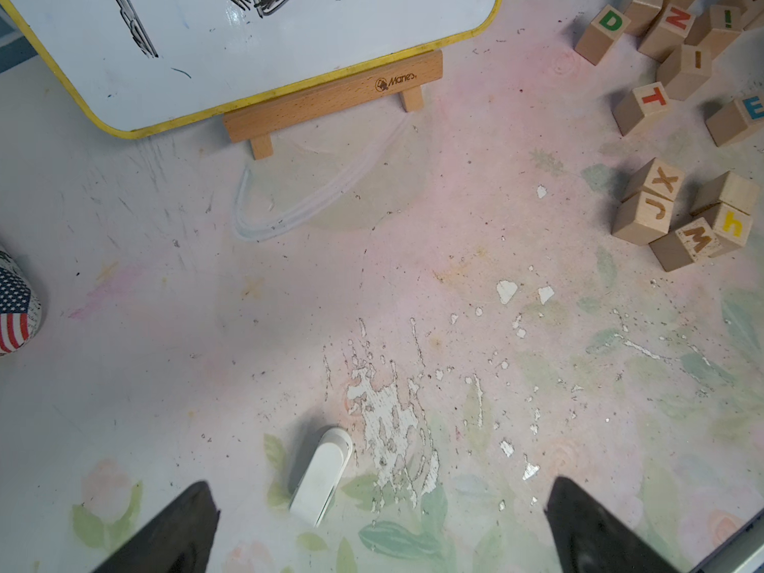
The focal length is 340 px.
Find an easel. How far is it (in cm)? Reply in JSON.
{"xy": [251, 123], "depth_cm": 28.0}
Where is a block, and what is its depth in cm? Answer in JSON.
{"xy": [606, 28], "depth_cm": 32.8}
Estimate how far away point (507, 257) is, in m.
0.312
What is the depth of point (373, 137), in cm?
33.5
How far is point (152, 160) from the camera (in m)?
0.331
